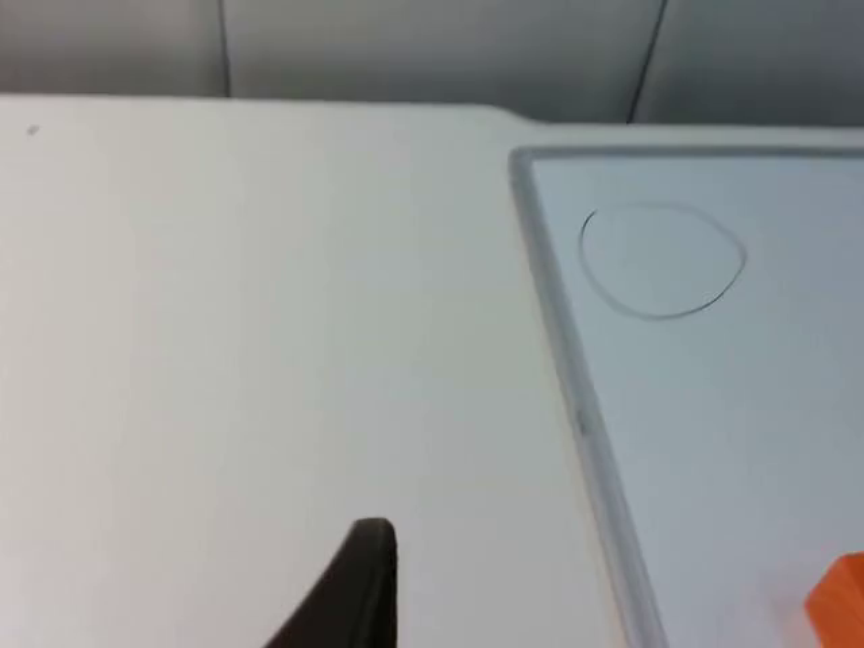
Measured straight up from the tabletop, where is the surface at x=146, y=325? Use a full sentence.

The surface at x=146, y=325 is 0 centimeters above the tabletop.

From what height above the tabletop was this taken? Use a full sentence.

The camera is 40 centimeters above the tabletop.

